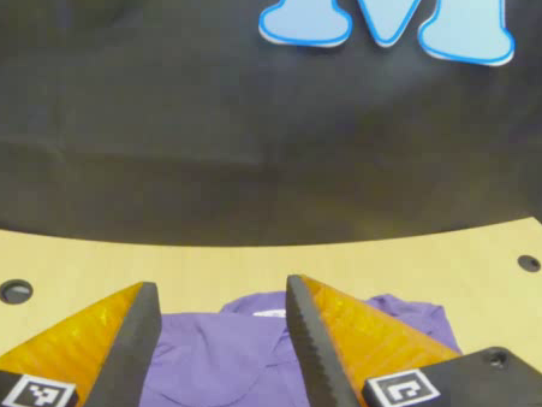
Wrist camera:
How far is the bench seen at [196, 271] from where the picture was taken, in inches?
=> It's roughly 23.3 in from the lens.
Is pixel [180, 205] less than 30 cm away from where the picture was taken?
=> No
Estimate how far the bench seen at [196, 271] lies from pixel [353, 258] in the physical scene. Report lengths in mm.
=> I get 259 mm.
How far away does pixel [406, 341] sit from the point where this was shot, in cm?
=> 10.6 cm, roughly.
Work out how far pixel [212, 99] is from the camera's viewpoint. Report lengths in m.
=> That's 0.478 m.
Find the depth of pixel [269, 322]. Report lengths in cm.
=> It's about 50.5 cm away.
